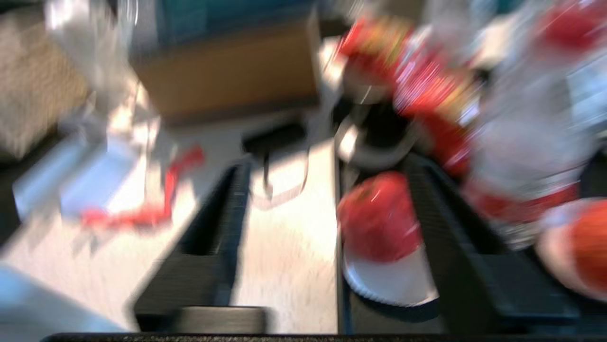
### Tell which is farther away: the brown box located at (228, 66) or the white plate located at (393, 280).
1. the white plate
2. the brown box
2.

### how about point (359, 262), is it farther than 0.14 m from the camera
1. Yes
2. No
1.

